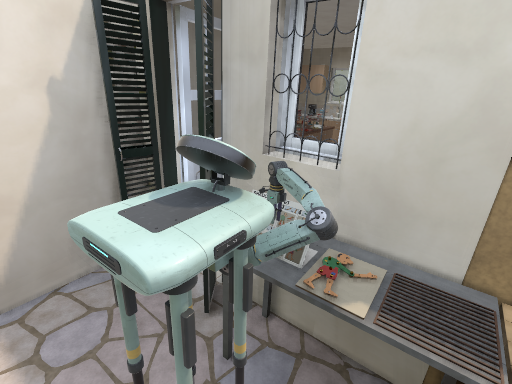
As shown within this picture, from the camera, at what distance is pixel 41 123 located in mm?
1900

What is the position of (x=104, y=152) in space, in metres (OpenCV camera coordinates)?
(-1.277, -0.333, 2.293)

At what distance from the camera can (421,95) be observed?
3.867 ft

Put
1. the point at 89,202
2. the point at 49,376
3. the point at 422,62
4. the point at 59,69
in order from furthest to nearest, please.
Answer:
the point at 89,202
the point at 59,69
the point at 49,376
the point at 422,62

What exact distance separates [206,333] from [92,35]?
7.622 ft

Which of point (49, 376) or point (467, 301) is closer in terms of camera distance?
point (467, 301)

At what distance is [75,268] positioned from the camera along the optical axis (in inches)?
92.21

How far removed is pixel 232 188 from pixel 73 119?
5.948 feet

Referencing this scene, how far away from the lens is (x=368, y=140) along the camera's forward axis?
135.9 centimetres

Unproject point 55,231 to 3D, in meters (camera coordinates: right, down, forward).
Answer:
(-1.581, 0.311, 2.144)

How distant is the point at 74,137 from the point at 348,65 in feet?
23.526

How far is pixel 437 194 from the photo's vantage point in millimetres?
1242

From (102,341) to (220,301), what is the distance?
842 mm

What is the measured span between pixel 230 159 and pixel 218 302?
1.785m

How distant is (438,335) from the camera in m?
0.996

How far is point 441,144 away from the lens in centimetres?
118.3

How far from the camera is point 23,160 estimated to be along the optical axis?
1.872 metres

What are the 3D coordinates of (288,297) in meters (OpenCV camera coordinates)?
(0.236, 0.768, 1.979)

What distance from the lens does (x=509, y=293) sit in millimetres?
1180

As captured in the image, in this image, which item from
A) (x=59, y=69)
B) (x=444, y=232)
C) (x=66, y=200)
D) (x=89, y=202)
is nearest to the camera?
(x=444, y=232)

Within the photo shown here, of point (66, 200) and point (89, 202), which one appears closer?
point (66, 200)

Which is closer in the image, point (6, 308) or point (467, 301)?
point (467, 301)

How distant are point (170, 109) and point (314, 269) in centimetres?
185.7
